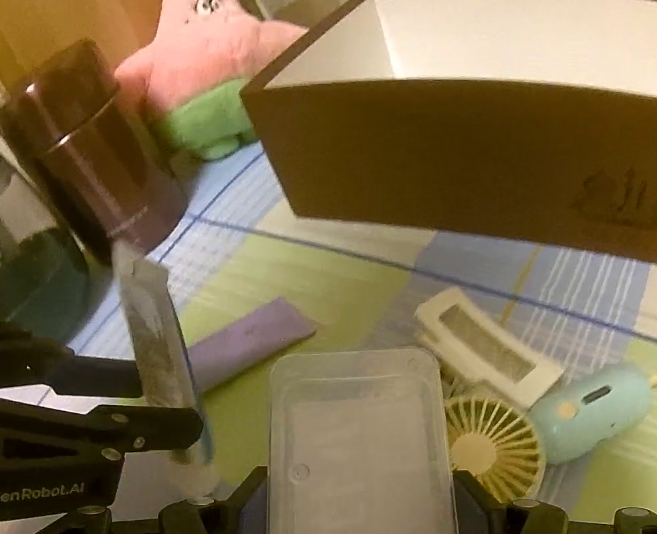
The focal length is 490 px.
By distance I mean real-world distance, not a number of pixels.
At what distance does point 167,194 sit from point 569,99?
34.5 cm

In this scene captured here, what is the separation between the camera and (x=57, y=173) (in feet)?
1.22

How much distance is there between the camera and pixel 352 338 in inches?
11.99

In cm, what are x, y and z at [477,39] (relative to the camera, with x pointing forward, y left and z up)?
(45.5, -14.3, 23.6)

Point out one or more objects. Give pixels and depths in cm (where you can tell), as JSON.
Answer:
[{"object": "white tube", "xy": [164, 359], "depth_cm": 21.0}, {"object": "clear plastic tray", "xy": [361, 486]}, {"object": "brown box", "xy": [531, 179], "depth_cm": 27.5}]

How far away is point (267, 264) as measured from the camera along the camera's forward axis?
0.38m

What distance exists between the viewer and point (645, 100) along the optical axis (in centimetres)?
20.3

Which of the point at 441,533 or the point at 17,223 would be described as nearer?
the point at 441,533

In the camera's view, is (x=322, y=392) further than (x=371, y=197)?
No

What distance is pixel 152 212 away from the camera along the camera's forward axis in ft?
1.41

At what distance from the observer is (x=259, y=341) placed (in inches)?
12.05

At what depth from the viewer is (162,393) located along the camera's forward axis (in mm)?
211

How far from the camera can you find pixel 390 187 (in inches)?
13.22

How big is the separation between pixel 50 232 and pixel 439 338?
314mm

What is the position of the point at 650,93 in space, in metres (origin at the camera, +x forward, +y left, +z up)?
(0.398, -0.306, 0.187)

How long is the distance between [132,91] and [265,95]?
0.21 m

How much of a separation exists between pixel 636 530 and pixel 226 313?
1.030 feet
